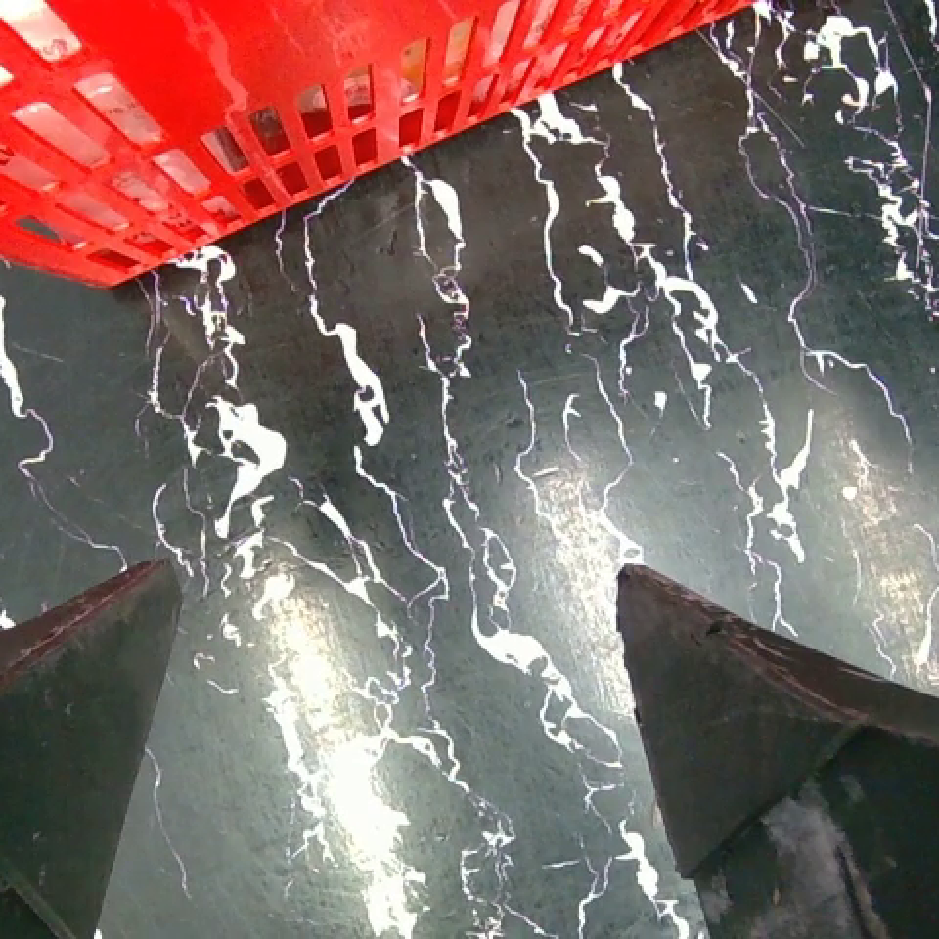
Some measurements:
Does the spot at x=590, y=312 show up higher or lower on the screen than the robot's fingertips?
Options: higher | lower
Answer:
higher
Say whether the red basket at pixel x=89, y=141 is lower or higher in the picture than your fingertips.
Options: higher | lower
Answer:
higher
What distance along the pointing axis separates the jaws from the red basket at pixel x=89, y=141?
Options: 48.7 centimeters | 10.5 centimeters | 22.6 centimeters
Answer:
10.5 centimeters
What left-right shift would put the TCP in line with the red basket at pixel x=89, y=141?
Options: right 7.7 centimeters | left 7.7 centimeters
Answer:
left 7.7 centimeters
